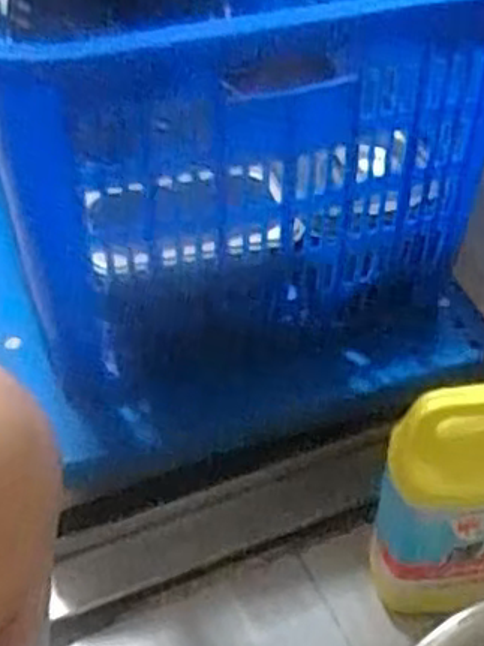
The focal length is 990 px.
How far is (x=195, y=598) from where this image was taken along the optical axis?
0.911 metres

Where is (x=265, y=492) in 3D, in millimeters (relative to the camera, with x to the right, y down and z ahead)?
(24, 167, 967)

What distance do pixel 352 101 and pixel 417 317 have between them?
24.7 cm

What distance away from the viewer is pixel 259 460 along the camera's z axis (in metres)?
0.964

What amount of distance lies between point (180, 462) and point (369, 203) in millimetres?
303

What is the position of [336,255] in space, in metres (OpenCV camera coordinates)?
(0.080, -0.056, 0.839)

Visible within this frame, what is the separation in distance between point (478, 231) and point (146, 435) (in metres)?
0.400

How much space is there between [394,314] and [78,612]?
394 millimetres

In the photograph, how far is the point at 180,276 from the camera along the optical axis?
786 millimetres

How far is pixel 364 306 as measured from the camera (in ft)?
2.873

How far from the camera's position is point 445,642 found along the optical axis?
0.748 metres

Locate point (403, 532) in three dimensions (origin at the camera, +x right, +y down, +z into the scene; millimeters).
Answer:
(135, 175, 814)

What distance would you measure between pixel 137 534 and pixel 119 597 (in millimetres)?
59

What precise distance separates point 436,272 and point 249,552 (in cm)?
32.0

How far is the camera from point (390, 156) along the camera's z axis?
0.795 metres

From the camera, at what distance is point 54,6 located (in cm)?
125.5

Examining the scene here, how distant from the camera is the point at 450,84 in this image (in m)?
0.742

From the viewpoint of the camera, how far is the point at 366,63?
0.710 m
